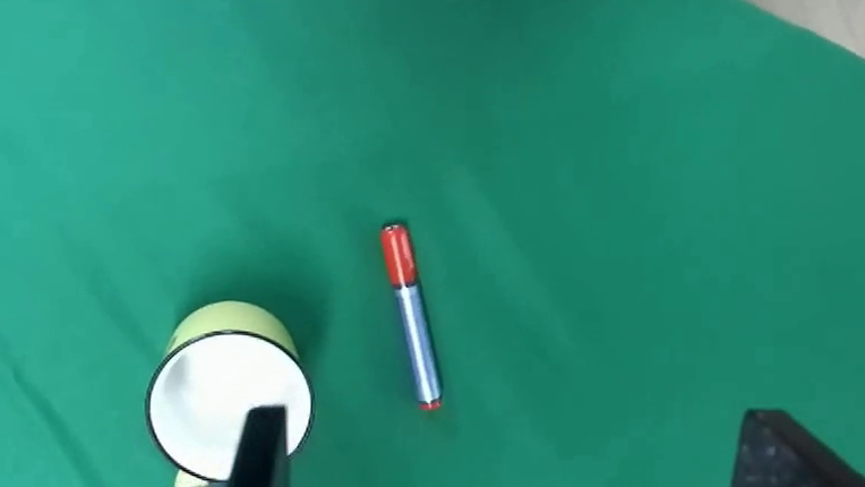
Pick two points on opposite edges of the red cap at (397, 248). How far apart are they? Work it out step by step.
True size ≈ 4.0 cm
Endpoints: (392, 225), (405, 286)
Apparent size = √((405 − 392)² + (286 − 225)²) = 62 px
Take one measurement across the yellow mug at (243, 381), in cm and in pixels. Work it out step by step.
True size ≈ 9.2 cm
Endpoints: (147, 420), (296, 360)
Apparent size = √((296 − 147)² + (420 − 360)²) = 161 px
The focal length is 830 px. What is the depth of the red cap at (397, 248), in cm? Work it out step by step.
Depth = focal length × true size ÷ apparent size = 830 × 4.0 ÷ 62 = 53.5 cm
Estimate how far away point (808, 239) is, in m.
0.593
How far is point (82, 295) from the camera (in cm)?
52.9
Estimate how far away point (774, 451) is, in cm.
14.5
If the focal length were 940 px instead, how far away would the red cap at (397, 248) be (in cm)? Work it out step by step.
Depth = focal length × true size ÷ apparent size = 940 × 4.0 ÷ 62 = 60.6 cm
